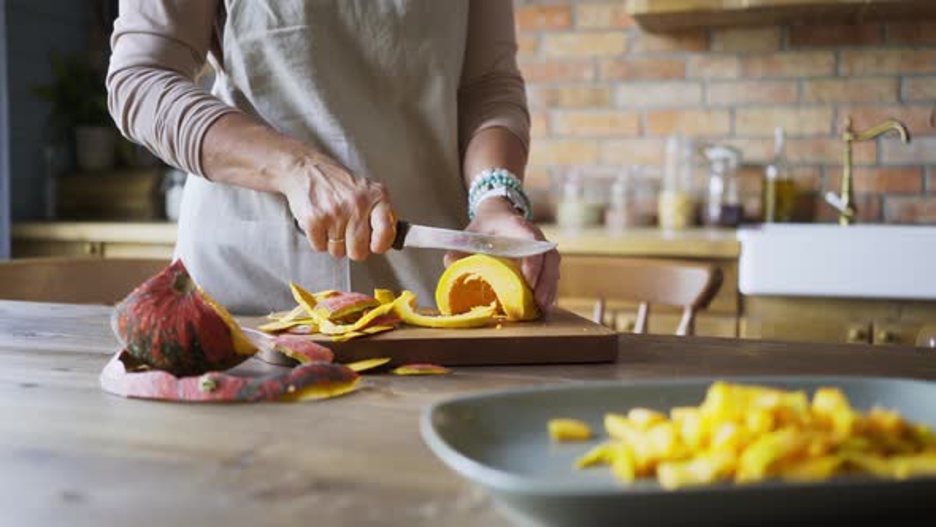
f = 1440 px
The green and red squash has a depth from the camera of 1.39 metres.
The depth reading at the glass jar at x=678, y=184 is 3.44 metres.
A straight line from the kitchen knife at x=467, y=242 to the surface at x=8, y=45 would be 2.22 metres long.
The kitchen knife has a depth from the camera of 1.71 metres.
